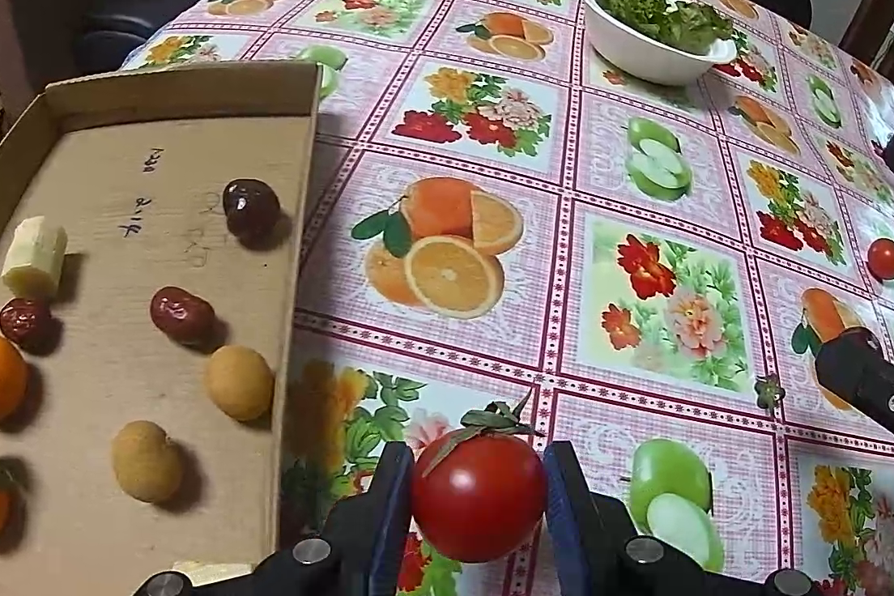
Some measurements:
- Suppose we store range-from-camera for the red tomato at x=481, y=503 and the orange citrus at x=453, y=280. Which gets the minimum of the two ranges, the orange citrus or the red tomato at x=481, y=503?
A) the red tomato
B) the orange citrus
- A) the red tomato
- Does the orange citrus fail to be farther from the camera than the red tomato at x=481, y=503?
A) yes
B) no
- B) no
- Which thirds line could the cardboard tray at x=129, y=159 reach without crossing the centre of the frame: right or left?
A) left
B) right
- A) left
